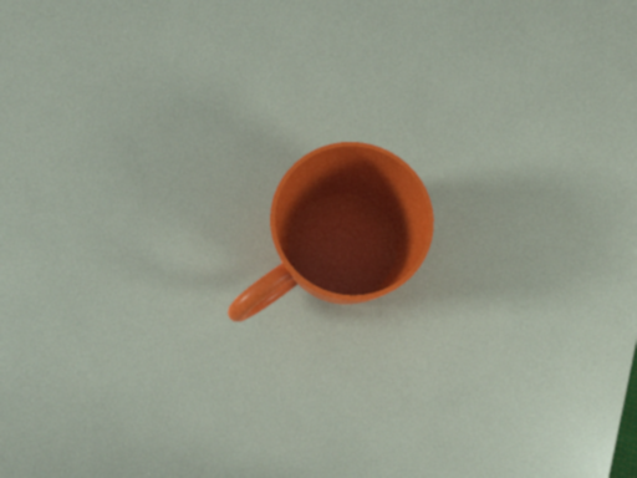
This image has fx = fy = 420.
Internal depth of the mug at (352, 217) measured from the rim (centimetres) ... 7.1
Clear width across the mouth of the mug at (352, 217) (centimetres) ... 7.9
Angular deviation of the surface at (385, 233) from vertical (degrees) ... 90
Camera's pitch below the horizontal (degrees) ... 78
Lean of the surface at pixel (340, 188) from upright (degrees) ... 7
